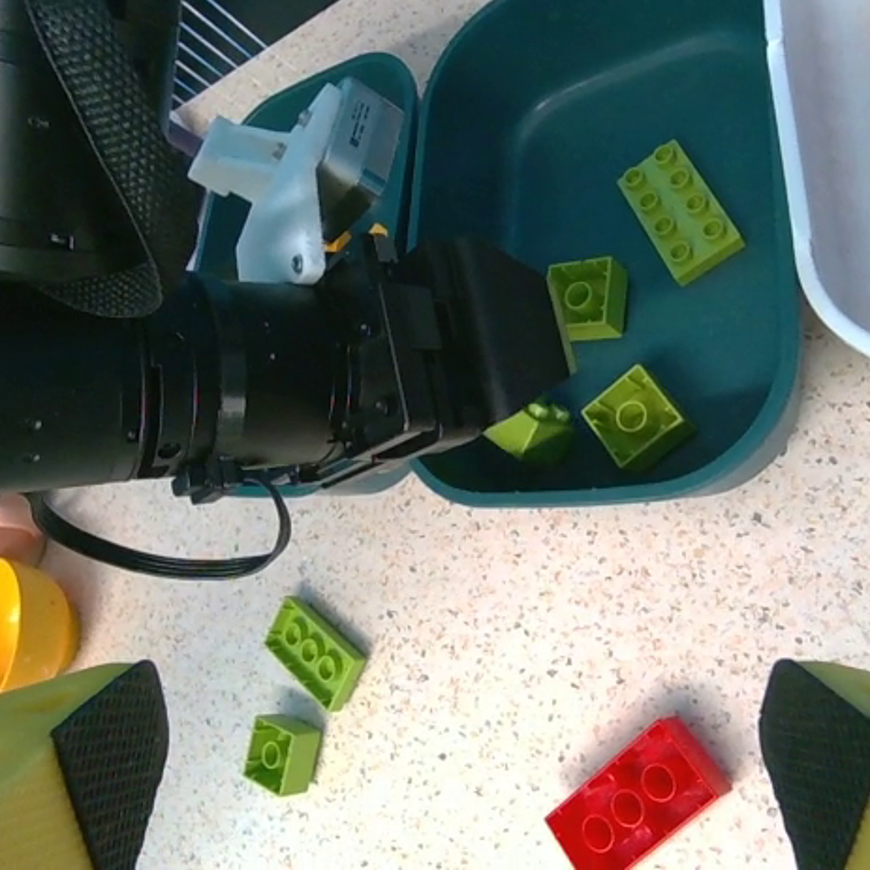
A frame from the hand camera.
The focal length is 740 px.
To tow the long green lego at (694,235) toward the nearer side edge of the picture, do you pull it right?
yes

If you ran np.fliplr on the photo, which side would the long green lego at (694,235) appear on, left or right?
left

